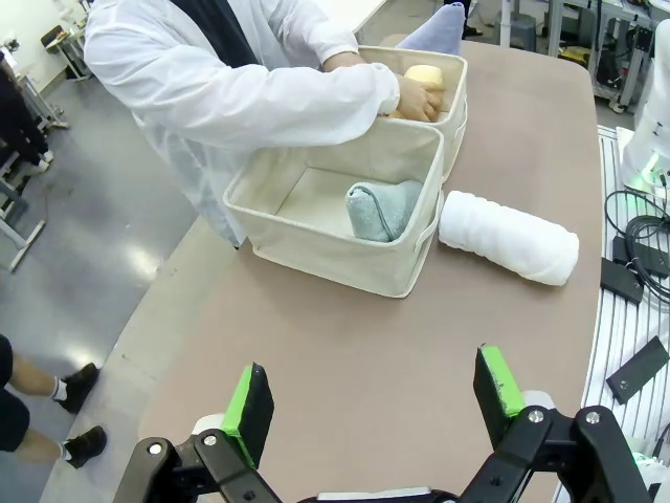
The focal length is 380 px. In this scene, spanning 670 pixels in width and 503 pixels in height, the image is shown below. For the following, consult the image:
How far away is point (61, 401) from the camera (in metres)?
1.362

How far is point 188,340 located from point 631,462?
0.606 meters

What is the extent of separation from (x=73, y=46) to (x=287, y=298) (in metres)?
4.905

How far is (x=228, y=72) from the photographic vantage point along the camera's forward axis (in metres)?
0.437

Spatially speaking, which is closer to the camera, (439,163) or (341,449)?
(341,449)

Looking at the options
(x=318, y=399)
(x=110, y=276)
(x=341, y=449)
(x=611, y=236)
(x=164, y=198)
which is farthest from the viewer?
(x=164, y=198)

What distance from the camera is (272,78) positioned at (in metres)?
0.440

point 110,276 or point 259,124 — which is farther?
point 110,276

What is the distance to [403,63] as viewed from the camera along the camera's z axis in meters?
0.680

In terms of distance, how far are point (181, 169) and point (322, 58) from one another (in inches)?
13.01

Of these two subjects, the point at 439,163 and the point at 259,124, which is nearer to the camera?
the point at 259,124

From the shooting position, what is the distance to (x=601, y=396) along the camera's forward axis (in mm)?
523

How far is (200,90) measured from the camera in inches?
16.76

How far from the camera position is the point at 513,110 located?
0.718 meters

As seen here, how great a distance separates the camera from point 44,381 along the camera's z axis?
49.36 inches

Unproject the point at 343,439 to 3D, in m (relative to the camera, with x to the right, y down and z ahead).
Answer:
(0.013, 0.239, 0.457)

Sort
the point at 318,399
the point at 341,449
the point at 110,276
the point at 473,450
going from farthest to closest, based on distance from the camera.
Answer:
1. the point at 110,276
2. the point at 318,399
3. the point at 341,449
4. the point at 473,450

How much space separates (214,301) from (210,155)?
9.94 inches

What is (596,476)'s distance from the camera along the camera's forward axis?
0.065 metres

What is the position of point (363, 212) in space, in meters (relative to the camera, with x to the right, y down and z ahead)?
(0.036, -0.053, 0.455)

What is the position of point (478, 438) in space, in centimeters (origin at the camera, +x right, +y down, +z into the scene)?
(18.4, 23.2, 42.2)

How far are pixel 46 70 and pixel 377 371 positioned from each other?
5676 mm

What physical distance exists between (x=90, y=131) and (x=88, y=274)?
1817 mm
